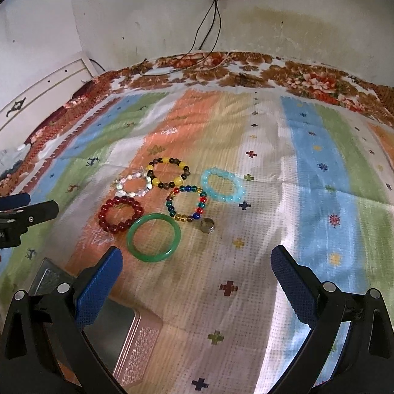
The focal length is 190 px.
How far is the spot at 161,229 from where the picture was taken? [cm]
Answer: It's about 25.0 centimetres away.
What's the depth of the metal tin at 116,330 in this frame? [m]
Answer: Close to 0.106 metres.
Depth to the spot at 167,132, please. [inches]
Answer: The spot at 167,132 sits about 16.1 inches away.
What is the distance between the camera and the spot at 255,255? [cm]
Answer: Somewhere near 20.9 centimetres.
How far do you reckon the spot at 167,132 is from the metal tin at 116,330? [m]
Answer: It comes to 0.394 metres.
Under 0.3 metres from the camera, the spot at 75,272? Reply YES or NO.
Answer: YES
